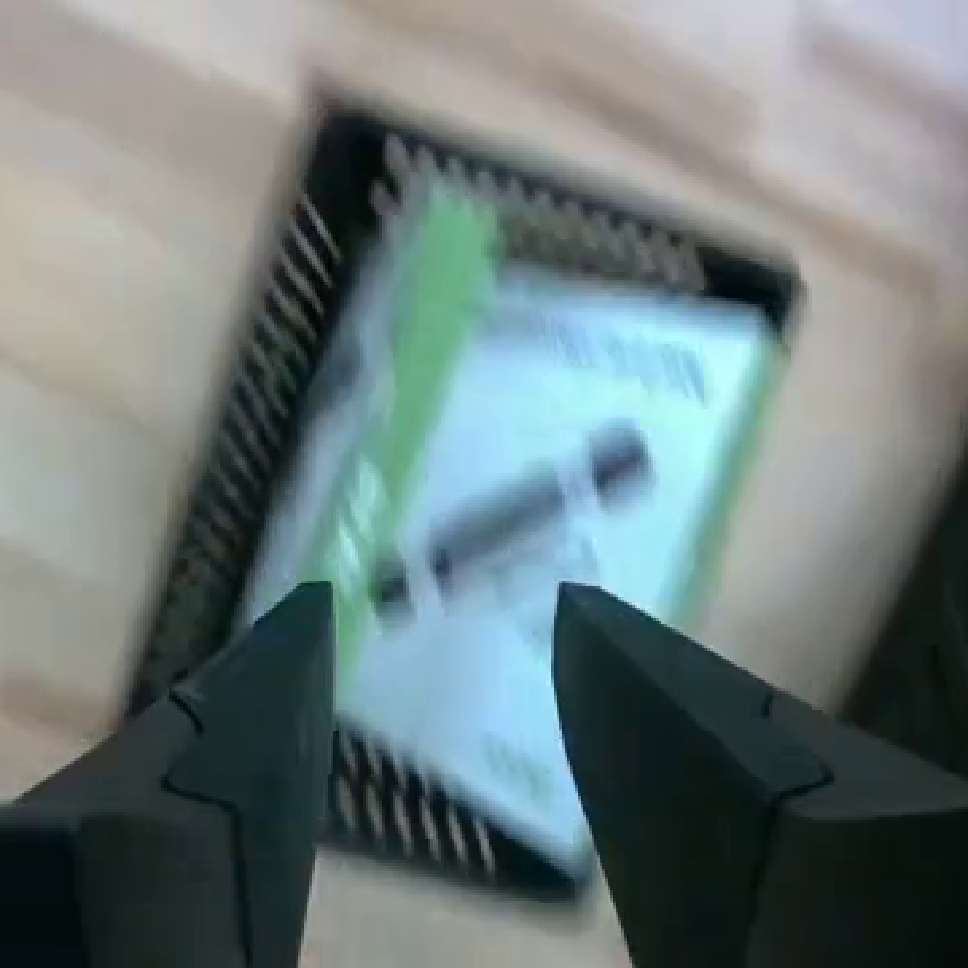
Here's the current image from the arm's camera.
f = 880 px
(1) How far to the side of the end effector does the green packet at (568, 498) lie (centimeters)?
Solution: About 2.8 centimeters to the right, I think.
